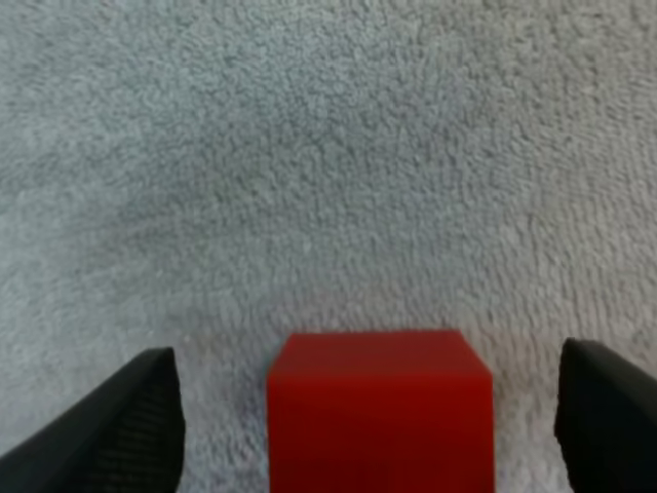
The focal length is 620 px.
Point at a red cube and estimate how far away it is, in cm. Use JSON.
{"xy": [375, 411], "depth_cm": 11.2}
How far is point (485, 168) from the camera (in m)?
0.15
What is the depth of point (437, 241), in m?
0.15
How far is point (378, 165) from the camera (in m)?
0.15
